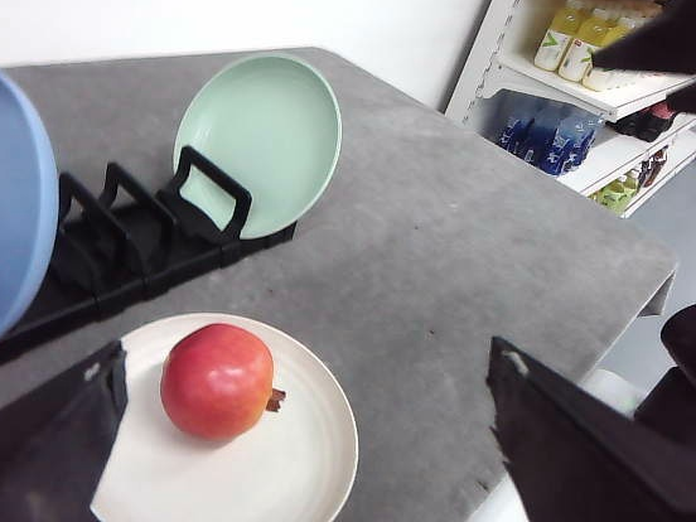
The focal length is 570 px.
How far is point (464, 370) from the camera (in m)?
0.551
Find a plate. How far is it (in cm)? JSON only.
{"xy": [294, 470], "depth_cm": 42.0}
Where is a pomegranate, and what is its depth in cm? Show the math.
Pixel: (217, 382)
Endpoints: (217, 323), (217, 440)
Size in pixels = 440 - 323 = 117 px
Physical size ≈ 7.9 cm
Depth = focal length * physical size / size in pixels = 570 * 7.9 / 117 = 38.5 cm
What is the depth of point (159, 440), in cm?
41.1
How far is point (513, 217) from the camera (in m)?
0.827
